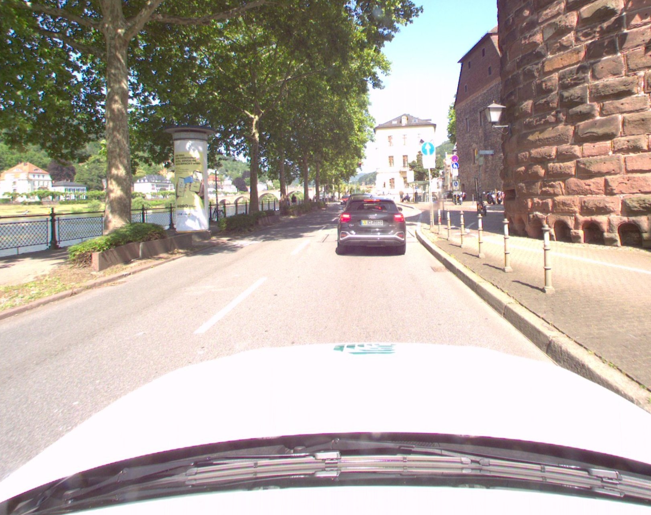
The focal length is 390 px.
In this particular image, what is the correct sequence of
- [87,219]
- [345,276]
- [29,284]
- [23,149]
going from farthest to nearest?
1. [23,149]
2. [87,219]
3. [29,284]
4. [345,276]

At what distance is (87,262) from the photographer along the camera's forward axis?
9205mm

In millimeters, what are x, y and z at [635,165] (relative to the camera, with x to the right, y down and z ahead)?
(6554, -1870, 7438)

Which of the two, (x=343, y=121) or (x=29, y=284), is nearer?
(x=29, y=284)

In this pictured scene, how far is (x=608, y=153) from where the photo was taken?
7.76m

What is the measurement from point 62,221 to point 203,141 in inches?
206

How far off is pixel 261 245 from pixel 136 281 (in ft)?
15.6

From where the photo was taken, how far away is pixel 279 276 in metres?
7.74

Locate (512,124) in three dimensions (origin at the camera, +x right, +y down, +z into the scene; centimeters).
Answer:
(533, -369, 1017)

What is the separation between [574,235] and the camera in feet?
28.6

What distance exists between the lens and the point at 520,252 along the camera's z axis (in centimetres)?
804

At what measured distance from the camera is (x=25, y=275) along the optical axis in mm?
8756

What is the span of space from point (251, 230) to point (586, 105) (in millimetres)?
14724

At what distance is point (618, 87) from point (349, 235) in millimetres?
6784

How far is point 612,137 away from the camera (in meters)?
7.69

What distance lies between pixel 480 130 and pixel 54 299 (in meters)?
49.9

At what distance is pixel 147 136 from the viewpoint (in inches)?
835

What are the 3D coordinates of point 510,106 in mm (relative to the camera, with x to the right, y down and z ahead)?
(5315, -4212, 10134)

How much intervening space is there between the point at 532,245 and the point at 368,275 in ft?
14.0

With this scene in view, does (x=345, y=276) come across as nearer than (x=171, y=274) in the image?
Yes

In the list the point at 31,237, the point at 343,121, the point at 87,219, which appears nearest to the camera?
the point at 31,237

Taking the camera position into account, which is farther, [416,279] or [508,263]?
[416,279]

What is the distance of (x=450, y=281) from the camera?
6950mm
